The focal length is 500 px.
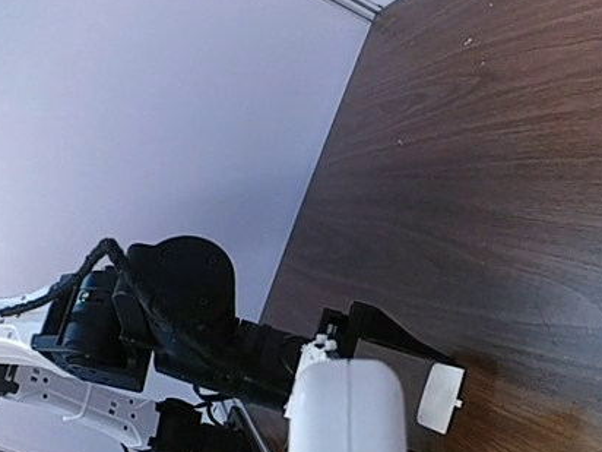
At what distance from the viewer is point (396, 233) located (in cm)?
49.4

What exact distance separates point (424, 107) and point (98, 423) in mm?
530

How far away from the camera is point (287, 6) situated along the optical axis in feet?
2.78

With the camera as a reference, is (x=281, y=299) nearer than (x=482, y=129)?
No

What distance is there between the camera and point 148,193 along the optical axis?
0.80 meters

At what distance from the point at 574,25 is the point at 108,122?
27.16 inches

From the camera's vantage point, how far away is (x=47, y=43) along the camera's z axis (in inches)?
28.62

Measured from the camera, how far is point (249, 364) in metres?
0.32

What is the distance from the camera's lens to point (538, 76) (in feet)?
1.20

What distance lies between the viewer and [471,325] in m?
0.34

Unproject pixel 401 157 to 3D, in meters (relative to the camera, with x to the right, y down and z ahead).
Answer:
(0.112, -0.078, 0.548)

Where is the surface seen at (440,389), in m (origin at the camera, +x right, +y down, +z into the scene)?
(0.101, 0.120, 0.340)

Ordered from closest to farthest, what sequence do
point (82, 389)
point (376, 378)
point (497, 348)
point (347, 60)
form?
point (376, 378), point (497, 348), point (82, 389), point (347, 60)

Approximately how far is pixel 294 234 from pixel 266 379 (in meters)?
0.49

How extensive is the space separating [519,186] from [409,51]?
35.5 centimetres

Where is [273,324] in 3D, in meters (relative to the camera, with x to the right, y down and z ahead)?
(-0.041, 0.146, 0.735)

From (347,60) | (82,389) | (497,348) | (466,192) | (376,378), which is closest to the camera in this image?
(376,378)

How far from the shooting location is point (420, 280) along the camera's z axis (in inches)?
16.76

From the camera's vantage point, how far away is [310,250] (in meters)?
0.70

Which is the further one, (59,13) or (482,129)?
(59,13)

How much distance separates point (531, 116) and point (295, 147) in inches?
21.36

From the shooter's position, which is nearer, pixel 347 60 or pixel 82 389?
pixel 82 389

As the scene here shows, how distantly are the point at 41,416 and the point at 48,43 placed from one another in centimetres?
64.2
